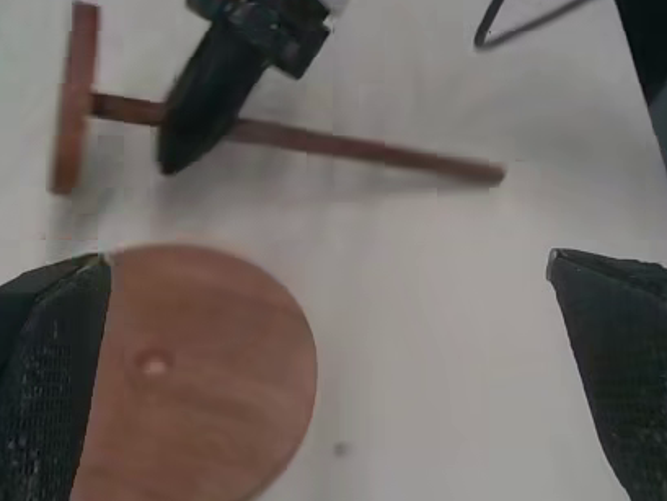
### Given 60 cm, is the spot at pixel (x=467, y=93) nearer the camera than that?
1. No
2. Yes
2. Yes

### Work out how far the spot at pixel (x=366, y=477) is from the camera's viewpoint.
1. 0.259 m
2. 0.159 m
1. 0.259 m

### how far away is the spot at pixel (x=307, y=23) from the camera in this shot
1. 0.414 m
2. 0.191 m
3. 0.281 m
3. 0.281 m

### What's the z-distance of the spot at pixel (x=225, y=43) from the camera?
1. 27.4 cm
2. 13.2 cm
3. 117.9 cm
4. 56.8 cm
1. 27.4 cm

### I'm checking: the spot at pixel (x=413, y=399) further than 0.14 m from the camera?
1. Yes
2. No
1. Yes

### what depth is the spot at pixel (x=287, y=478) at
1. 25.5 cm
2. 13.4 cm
1. 25.5 cm

